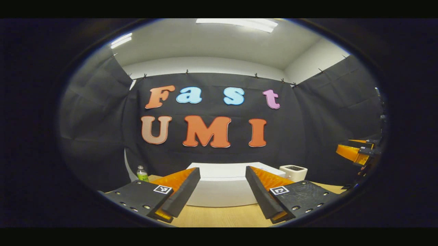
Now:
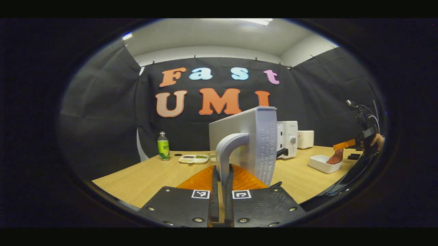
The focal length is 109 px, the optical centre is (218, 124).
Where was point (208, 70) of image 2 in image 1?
[198, 91]
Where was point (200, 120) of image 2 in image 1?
[185, 151]
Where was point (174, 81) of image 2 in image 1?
[160, 103]
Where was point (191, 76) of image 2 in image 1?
[178, 98]
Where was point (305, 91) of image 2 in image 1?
[308, 115]
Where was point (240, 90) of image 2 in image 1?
[232, 118]
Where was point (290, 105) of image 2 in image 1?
[289, 133]
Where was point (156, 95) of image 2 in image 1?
[142, 118]
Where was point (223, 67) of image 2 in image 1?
[216, 87]
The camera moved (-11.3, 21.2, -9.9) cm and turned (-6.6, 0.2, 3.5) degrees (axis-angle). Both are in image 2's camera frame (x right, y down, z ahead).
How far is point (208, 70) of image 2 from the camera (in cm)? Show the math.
Match in image 1: (198, 91)
Lens distortion: too large to triangulate
Depth ≈ 106.9 cm
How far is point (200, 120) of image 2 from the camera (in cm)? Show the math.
Match in image 1: (185, 151)
Lens distortion: too large to triangulate
Depth ≈ 97.8 cm
